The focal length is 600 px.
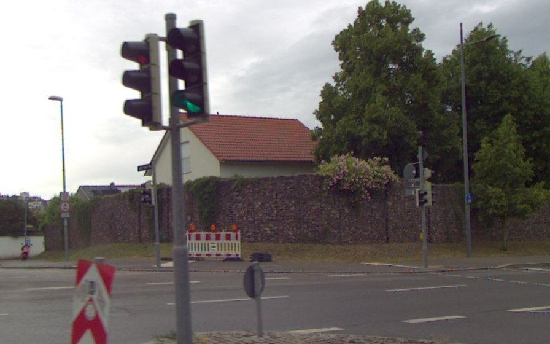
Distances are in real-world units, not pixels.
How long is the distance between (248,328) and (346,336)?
1.30 meters

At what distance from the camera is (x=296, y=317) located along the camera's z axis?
9980mm

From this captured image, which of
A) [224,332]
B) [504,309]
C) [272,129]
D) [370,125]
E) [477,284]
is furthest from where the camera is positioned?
[272,129]

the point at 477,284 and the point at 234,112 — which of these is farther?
the point at 234,112

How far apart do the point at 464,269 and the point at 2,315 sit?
611 inches

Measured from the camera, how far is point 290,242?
83.3ft

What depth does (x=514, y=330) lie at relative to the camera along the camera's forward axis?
919 cm

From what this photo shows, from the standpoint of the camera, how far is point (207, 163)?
4050 centimetres

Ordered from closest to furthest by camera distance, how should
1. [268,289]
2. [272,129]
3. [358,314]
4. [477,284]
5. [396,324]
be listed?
1. [396,324]
2. [358,314]
3. [268,289]
4. [477,284]
5. [272,129]

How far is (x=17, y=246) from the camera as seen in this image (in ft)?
173

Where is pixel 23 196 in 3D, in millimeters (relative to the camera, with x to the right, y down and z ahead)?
(-20511, 1811, 46988)

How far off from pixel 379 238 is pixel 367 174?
3135mm

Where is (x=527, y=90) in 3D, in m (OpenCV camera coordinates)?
(14.64, -4.52, 38.81)

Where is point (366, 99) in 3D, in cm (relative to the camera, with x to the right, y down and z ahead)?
(500, -388, 3555)

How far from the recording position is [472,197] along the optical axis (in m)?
33.0

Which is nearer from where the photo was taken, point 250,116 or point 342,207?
point 342,207

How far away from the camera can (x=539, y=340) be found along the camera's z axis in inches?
333

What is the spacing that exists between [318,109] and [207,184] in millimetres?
11486

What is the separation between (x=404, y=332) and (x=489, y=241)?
2579 cm

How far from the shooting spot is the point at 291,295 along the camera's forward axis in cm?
1265

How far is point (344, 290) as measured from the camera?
1382 centimetres

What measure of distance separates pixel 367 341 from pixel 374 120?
27.6 m

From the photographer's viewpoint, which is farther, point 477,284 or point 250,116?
point 250,116
